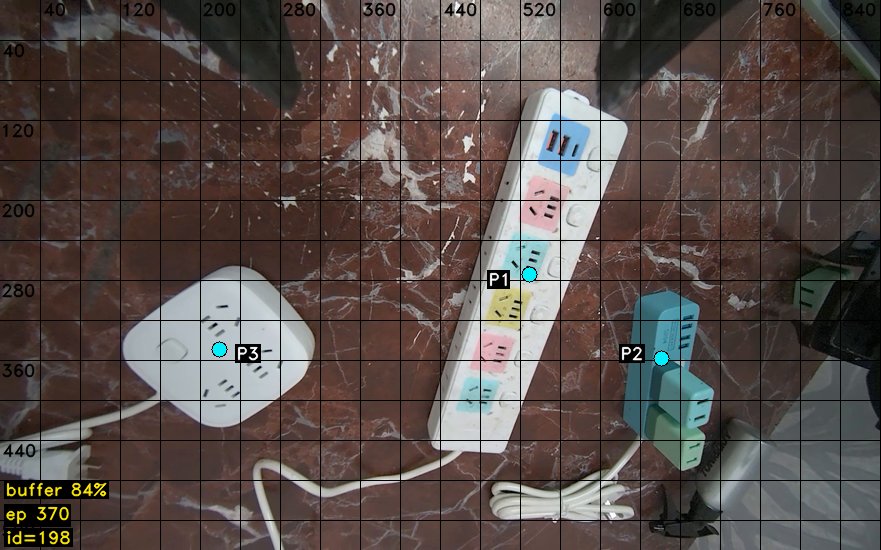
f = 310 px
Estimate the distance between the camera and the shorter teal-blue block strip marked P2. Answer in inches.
13 inches.
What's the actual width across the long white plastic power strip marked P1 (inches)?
3 inches.
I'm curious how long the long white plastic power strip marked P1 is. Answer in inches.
12 inches.
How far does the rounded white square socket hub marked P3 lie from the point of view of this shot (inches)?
9 inches.
